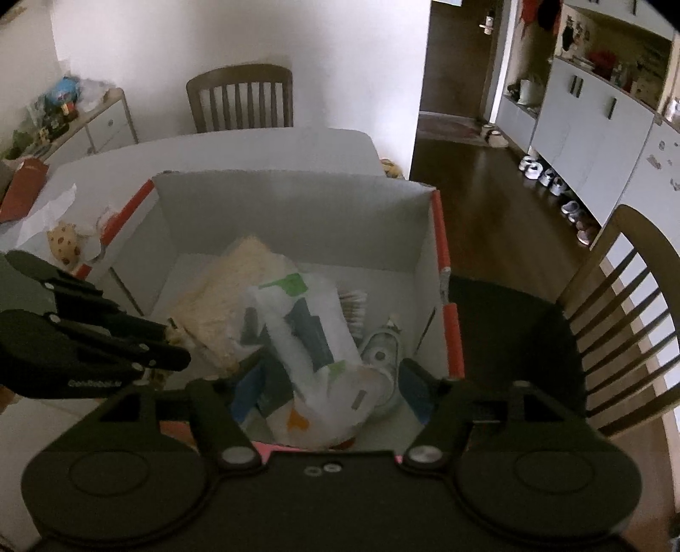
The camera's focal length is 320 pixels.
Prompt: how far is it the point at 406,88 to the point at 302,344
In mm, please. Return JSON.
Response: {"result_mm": 1260}

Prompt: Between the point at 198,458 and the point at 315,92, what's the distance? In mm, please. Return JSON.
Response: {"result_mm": 1320}

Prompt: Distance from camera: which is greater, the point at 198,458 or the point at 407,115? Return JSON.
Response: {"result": "point at 407,115"}

